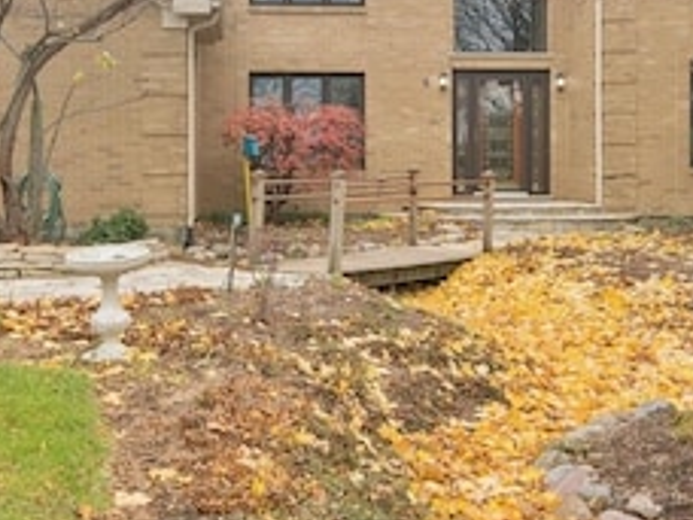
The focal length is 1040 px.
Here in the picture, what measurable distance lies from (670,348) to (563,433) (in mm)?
2476

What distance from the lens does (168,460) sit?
5091mm

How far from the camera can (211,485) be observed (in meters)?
4.71

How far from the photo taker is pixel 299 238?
1521cm

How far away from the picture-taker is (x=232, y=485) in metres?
4.73

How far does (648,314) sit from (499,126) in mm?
10553

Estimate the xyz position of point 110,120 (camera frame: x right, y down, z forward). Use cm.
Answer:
(-343, -205, 1496)

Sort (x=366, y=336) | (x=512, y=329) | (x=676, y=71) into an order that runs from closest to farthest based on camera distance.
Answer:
(x=366, y=336) → (x=512, y=329) → (x=676, y=71)

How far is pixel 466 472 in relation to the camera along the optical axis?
5918 mm

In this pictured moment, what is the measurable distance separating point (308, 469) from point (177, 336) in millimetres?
2429

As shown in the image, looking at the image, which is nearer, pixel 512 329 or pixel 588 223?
pixel 512 329

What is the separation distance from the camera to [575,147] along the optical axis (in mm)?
18846

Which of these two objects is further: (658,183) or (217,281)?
(658,183)

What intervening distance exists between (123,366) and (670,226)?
1229cm

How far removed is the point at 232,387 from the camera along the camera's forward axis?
6116 mm

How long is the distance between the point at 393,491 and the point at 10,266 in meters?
7.04

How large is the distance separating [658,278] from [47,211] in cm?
806

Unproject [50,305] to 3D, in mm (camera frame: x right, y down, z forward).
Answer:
(-2513, 369, 8859)

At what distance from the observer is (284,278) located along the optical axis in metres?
10.7

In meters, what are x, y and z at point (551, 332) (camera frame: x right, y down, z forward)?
(1.83, 0.63, 9.49)

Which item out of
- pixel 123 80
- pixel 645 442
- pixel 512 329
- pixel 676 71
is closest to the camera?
pixel 645 442

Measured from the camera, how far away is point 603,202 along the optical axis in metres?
17.6

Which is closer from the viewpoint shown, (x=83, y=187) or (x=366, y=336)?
(x=366, y=336)
